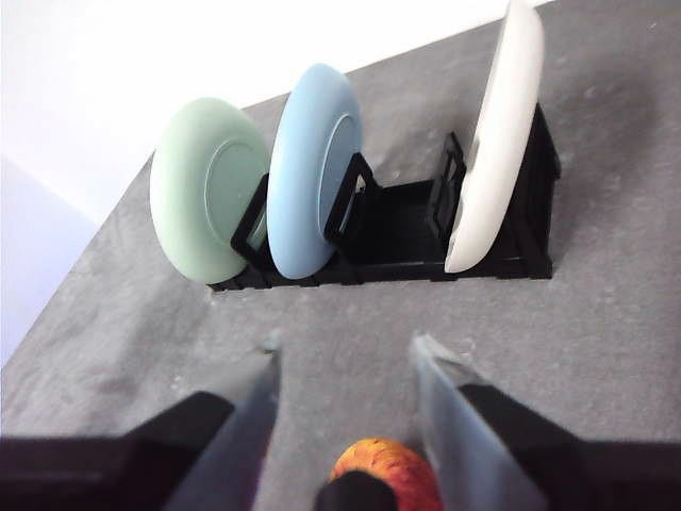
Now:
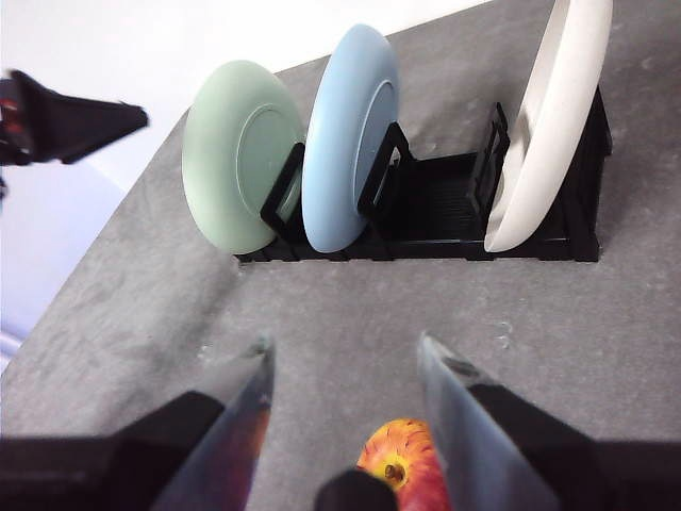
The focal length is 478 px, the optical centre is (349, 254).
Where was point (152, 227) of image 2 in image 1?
[125, 260]
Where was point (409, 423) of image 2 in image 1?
[375, 442]
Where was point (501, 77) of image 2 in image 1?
[458, 107]
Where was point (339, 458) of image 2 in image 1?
[313, 481]
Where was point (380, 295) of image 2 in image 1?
[350, 318]
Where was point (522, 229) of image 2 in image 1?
[478, 248]
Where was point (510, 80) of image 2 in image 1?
[467, 110]
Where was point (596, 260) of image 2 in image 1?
[549, 277]
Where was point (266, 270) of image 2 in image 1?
[239, 299]
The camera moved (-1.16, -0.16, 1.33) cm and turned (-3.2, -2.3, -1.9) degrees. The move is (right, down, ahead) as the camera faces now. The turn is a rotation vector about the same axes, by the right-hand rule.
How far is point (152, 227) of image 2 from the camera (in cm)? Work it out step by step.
In image 1: (125, 260)
Lens distortion: small
With the camera's turn undone = (125, 260) rotated by (3.2, 2.3, 1.9) degrees = (148, 226)
Shift in x = 148 - 152 = -4 px, too small to triangulate
Estimated depth ~ 78.1 cm
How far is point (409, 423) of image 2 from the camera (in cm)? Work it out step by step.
In image 1: (375, 442)
Lens distortion: small
With the camera's turn undone = (375, 442) rotated by (3.2, 2.3, 1.9) degrees = (388, 413)
Shift in x = 388 - 409 = -21 px
Pixels from centre = 388 - 349 = 39 px
Depth = (focal length * move right - pixels from centre * move ahead) / shift = (478 * (-1.16) - 39 * 1.33) / (-21) = (-554.48 - 51.87) / (-21) = -606.35 / (-21) = 28.9 cm
